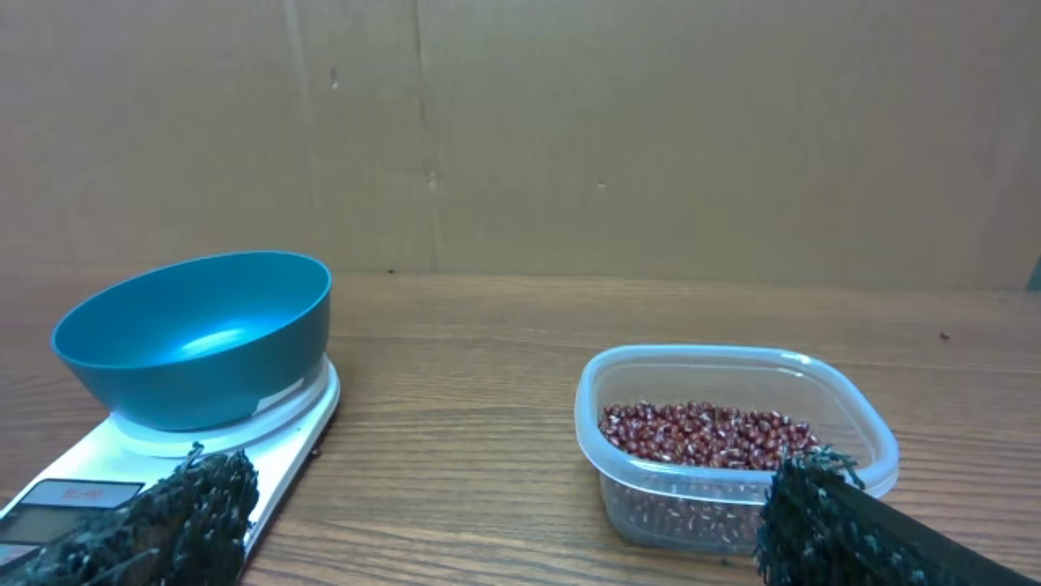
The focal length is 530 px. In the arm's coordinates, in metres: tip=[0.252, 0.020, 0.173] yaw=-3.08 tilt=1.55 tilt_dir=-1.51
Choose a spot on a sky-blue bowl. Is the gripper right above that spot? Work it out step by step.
Sky-blue bowl: at (200, 336)
Going straight down, the gripper lands: below the picture
Offset right in the picture ≈ -0.257 m
Offset up in the picture ≈ 0.290 m
Picture right, in the arm's axes = (cos(yaw), sin(yaw)) = (cos(-3.08), sin(-3.08)) = (-0.998, -0.062)
Picture up, in the arm's axes = (-sin(yaw), cos(yaw)) = (0.062, -0.998)
Move = offset right × picture right + offset up × picture up = -0.257 × (-0.998, -0.062) + 0.290 × (0.062, -0.998) = (0.274, -0.273) m
Target = tip + move = (0.252, 0.020) + (0.274, -0.273) = (0.526, -0.253) m
Length of the move = √(0.274² + (-0.273)²) = 0.387 m
Lined up (within 0.02 m)? 0.387 ≥ 0.02, so no
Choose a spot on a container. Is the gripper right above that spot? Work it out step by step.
Container: at (680, 507)
Going straight down, the gripper lands: below the picture
Offset right in the picture ≈ 0.077 m
Offset up in the picture ≈ 0.113 m
Picture right, in the arm's axes = (cos(yaw), sin(yaw)) = (cos(-3.08), sin(-3.08)) = (-0.998, -0.062)
Picture up, in the arm's axes = (-sin(yaw), cos(yaw)) = (0.062, -0.998)
Move = offset right × picture right + offset up × picture up = 0.077 × (-0.998, -0.062) + 0.113 × (0.062, -0.998) = (-0.070, -0.118) m
Target = tip + move = (0.252, 0.020) + (-0.070, -0.118) = (0.182, -0.098) m
Length of the move = √((-0.070)² + (-0.118)²) = 0.137 m
Lined up (within 0.02 m)? 0.137 ≥ 0.02, so no
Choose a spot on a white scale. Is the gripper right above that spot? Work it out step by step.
White scale: at (127, 454)
Going straight down, the gripper lands: below the picture
Offset right in the picture ≈ -0.253 m
Offset up in the picture ≈ 0.184 m
Picture right, in the arm's axes = (cos(yaw), sin(yaw)) = (cos(-3.08), sin(-3.08)) = (-0.998, -0.062)
Picture up, in the arm's axes = (-sin(yaw), cos(yaw)) = (0.062, -0.998)
Move = offset right × picture right + offset up × picture up = -0.253 × (-0.998, -0.062) + 0.184 × (0.062, -0.998) = (0.264, -0.168) m
Target = tip + move = (0.252, 0.020) + (0.264, -0.168) = (0.516, -0.148) m
Length of the move = √(0.264² + (-0.168)²) = 0.313 m
Lined up (within 0.02 m)? 0.313 ≥ 0.02, so no
